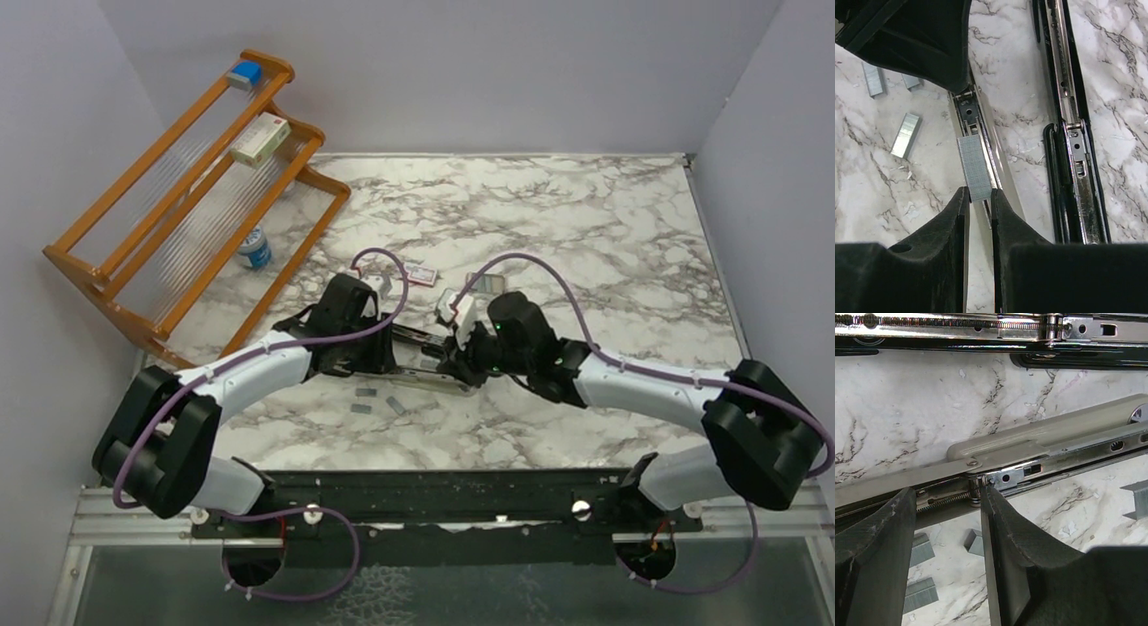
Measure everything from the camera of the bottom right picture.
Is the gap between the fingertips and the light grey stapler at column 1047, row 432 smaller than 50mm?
Nope.
